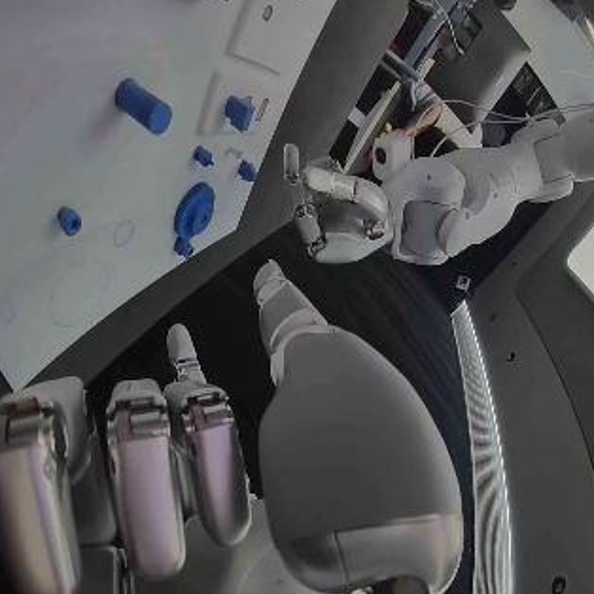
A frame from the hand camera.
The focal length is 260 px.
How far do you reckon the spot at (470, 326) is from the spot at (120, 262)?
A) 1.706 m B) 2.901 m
B) 2.901 m
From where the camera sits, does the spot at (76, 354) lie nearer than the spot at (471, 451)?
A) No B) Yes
B) Yes
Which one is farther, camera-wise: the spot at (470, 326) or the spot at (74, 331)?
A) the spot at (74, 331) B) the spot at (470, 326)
B) the spot at (470, 326)
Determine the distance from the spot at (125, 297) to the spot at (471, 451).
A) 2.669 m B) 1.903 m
B) 1.903 m
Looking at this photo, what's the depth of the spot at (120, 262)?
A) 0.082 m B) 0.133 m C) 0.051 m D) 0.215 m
D) 0.215 m
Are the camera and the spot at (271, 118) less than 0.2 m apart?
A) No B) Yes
A) No
